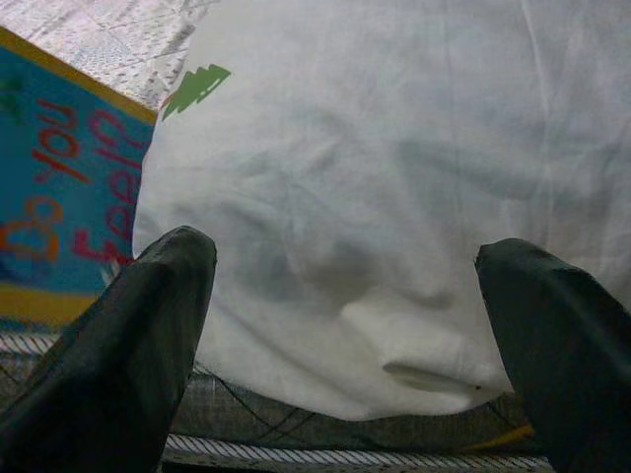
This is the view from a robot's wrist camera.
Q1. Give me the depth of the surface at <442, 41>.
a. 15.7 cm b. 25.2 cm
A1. a

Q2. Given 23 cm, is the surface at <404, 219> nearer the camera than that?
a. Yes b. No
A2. a

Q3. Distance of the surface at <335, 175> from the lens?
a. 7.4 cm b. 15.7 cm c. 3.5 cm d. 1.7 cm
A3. b

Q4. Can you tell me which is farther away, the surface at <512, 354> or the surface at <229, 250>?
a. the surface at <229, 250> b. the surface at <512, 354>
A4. a

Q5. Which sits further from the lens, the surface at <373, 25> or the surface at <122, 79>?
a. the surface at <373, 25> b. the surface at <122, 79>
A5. b

